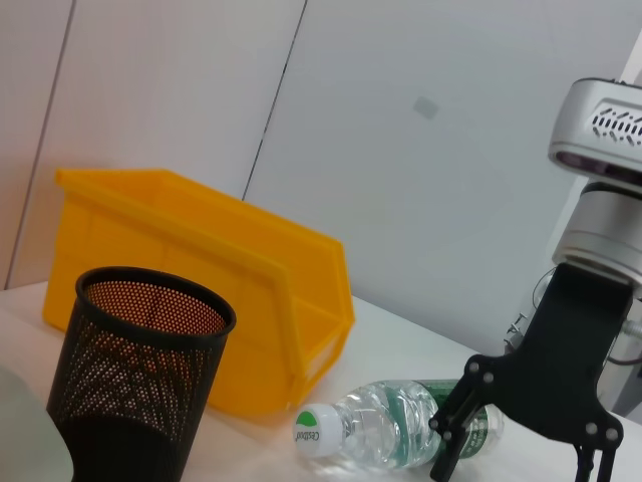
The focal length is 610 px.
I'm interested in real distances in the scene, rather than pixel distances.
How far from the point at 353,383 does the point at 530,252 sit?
0.34 meters

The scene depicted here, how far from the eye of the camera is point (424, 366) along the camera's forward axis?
654 millimetres

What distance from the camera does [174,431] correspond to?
314mm

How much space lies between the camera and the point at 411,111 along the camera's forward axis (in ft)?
2.57

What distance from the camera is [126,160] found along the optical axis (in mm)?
583

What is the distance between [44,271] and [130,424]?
0.29 meters

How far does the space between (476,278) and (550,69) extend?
0.877 feet

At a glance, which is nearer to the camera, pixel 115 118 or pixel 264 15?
pixel 115 118

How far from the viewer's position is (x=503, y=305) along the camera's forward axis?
0.78m

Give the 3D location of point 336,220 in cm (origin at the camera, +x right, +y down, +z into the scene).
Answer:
(3.1, -3.2, 83.3)

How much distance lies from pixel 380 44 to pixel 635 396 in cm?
156.1

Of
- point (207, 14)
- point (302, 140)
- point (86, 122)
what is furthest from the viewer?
point (302, 140)

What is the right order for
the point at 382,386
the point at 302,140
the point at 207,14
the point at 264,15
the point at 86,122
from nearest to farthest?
the point at 382,386 < the point at 86,122 < the point at 207,14 < the point at 264,15 < the point at 302,140

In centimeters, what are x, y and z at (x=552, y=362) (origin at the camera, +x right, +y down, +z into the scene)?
(13.4, 6.7, 34.7)

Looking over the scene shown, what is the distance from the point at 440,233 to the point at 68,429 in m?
0.58

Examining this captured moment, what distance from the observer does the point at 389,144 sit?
0.80 m

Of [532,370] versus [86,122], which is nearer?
[532,370]

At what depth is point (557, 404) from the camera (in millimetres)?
343

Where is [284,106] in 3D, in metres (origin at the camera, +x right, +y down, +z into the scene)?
(-0.041, -0.187, 0.836)

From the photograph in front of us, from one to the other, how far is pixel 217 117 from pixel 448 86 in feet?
0.95

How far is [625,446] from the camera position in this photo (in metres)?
0.63

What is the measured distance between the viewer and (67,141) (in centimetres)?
50.2
